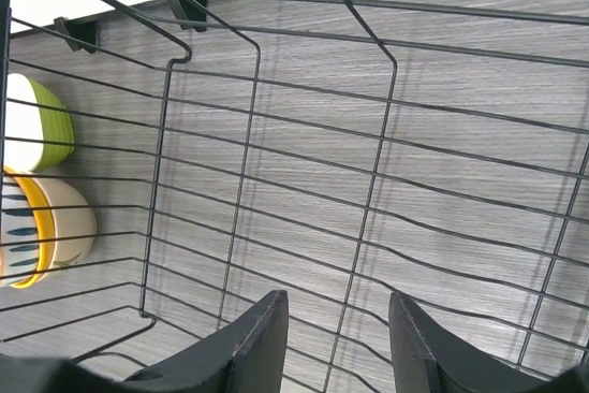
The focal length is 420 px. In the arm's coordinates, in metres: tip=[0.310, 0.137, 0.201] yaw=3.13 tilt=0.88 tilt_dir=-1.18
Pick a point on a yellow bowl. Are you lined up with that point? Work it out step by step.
Yellow bowl: at (37, 200)
Where the gripper would land, going straight down: (445, 252)
Gap right in the image: about -0.358 m
Gap up in the image: about 0.040 m
Image right, in the arm's axes = (cos(yaw), sin(yaw)) = (cos(3.13), sin(3.13)) = (-1.000, 0.012)
Image up, in the arm's axes = (-sin(yaw), cos(yaw)) = (-0.012, -1.000)
Move = gap right * image right + gap up * image up = -0.358 * (-1.000, 0.012) + 0.040 * (-0.012, -1.000) = (0.358, -0.044) m
New position = tip + move = (0.310, 0.137) + (0.358, -0.044) = (0.668, 0.093) m
Length of the move = sqrt(0.358^2 + (-0.044)^2) = 0.361 m
Lined up (within 0.02 m)? 0.361 >= 0.02, so no
